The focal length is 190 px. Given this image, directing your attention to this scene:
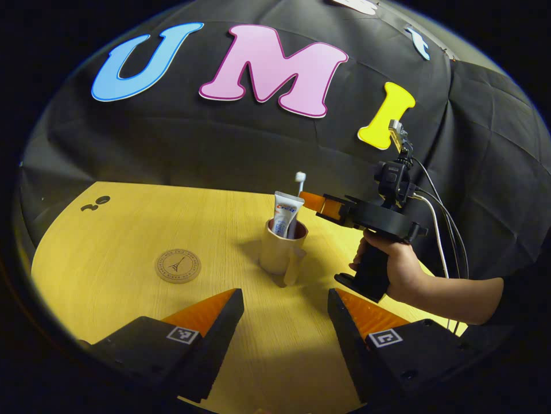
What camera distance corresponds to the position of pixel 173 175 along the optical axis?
518 millimetres

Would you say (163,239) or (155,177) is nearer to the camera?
(163,239)

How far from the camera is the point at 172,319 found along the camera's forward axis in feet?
0.27

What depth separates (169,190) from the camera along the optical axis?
0.51 metres

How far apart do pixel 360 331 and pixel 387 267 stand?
15.1cm

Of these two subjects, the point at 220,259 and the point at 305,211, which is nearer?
the point at 220,259

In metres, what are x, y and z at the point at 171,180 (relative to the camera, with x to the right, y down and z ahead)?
(-0.339, -0.100, 0.527)

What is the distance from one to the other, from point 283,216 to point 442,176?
34.17 inches

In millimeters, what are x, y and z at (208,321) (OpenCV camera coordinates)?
(-44, 80, 88)

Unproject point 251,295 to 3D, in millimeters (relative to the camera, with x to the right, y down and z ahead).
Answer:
(-43, 166, 273)

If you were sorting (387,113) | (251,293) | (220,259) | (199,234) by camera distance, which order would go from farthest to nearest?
(387,113) > (199,234) > (220,259) > (251,293)

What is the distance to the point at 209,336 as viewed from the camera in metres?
0.07

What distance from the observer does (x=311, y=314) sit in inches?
9.95

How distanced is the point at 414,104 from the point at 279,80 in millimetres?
518

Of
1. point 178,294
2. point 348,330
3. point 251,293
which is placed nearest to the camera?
point 348,330

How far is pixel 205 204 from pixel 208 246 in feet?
0.60

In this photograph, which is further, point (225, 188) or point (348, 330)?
point (225, 188)

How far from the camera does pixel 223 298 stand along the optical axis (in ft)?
0.40

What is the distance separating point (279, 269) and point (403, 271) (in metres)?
0.22

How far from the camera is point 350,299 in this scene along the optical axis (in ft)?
0.38

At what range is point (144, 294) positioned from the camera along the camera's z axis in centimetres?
20.8

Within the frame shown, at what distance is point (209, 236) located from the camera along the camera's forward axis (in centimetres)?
38.1

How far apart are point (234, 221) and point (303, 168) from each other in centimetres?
29.5
